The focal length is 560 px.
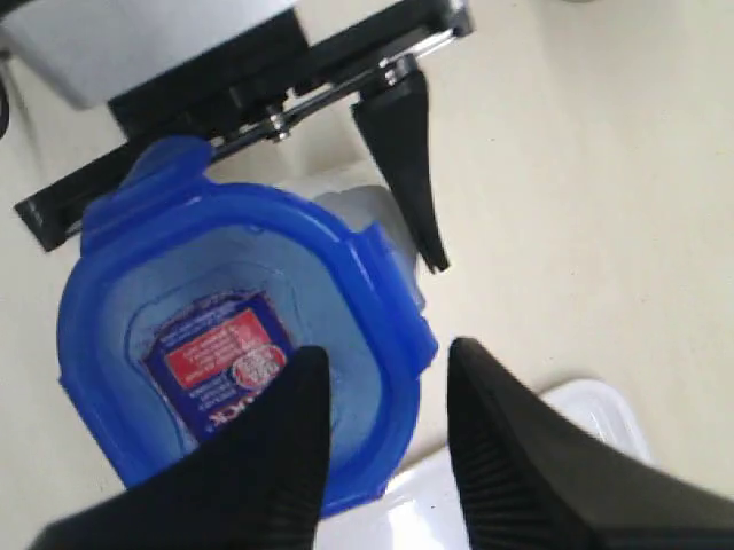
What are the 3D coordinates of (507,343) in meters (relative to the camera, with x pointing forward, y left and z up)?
(0.330, -0.082, -0.053)

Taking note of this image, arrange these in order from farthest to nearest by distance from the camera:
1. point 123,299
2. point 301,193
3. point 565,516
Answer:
point 301,193 > point 123,299 > point 565,516

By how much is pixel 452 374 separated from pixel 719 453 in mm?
344

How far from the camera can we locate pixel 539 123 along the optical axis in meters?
0.335

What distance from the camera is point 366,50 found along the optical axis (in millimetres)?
187

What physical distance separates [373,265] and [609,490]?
73 millimetres

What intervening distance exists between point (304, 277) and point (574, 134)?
0.264 meters

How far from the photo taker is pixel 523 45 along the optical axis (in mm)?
333

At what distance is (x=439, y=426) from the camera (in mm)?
321

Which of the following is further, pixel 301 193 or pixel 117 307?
pixel 301 193

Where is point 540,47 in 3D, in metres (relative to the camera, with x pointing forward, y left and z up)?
(0.335, -0.103, 0.121)

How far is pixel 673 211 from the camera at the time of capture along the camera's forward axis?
14.01 inches

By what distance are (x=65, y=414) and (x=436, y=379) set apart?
192mm

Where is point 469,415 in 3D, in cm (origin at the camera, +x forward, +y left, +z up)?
(9.7, -1.8, -2.8)

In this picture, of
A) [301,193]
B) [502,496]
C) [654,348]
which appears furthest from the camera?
[654,348]

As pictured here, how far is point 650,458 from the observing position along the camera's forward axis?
34.9 cm

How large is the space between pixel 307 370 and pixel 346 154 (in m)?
0.222

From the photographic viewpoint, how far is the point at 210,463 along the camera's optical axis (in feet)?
0.236

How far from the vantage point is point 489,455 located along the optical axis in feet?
0.277

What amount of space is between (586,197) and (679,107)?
0.286 ft

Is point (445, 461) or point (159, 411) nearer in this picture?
point (159, 411)

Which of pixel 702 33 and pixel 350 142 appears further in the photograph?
pixel 702 33

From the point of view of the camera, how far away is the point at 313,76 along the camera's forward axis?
18.0 centimetres
